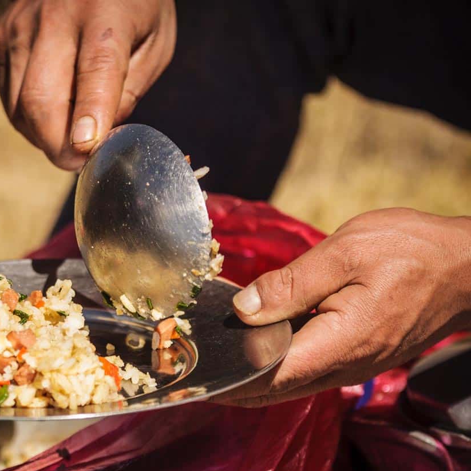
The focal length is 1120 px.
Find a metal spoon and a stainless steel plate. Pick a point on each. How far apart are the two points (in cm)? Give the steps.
Metal spoon: pixel (142, 221), depth ≈ 51.5 cm
Stainless steel plate: pixel (199, 352), depth ≈ 53.7 cm
Gap across the image ≈ 6.8 cm
Depth gap = 53.7 - 51.5 = 2.2 cm
Straight-line distance = √(gap across the image² + depth gap²) = √(6.8² + 2.2²) = 7.1 cm
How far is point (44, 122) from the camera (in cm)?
58.4
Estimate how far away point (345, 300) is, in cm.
52.8
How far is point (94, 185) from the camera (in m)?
0.537
